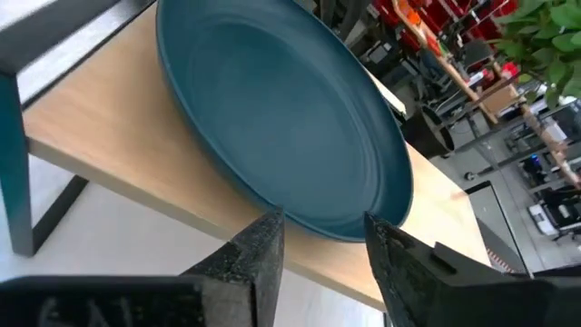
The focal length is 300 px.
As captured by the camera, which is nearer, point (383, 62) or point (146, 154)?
point (146, 154)

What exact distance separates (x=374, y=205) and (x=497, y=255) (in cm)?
356.8

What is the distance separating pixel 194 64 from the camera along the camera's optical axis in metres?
0.163

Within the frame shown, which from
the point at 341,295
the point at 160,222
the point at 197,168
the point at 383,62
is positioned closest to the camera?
the point at 197,168

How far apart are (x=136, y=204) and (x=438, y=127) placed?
1.914ft

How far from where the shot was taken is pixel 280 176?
0.172 m

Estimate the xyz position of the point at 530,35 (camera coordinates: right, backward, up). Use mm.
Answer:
(366, -447, 199)

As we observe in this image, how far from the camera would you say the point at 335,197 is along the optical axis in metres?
0.188

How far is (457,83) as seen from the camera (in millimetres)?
2790

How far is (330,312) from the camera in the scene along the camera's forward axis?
32.7 centimetres

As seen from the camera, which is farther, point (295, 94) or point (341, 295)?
point (341, 295)

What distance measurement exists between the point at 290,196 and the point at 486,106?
350.2cm

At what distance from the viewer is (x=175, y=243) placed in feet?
0.839

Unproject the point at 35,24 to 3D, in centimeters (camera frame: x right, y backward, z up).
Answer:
(-7.7, -8.8, 4.3)

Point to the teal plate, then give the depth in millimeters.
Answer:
(282, 119), 199 millimeters

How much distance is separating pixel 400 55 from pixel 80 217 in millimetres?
2892

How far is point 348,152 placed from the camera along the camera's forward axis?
0.219 m

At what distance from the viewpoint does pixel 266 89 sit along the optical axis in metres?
0.201
